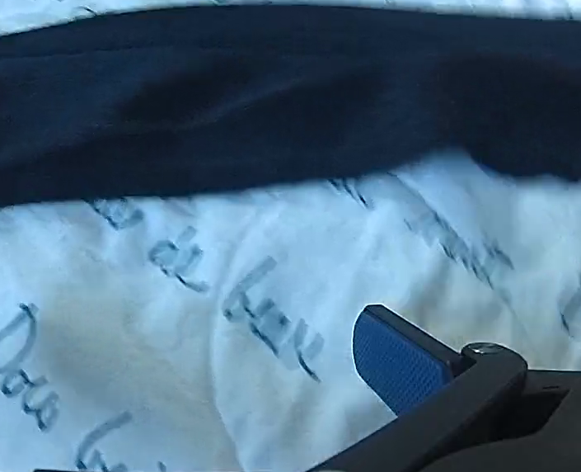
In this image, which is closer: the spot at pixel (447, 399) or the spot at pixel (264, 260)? The spot at pixel (447, 399).
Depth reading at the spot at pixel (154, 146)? 8.7 inches.
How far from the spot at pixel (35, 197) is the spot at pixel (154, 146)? 1.9 inches.
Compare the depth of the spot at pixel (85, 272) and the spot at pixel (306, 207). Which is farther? The spot at pixel (306, 207).
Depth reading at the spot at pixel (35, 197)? 8.0 inches.
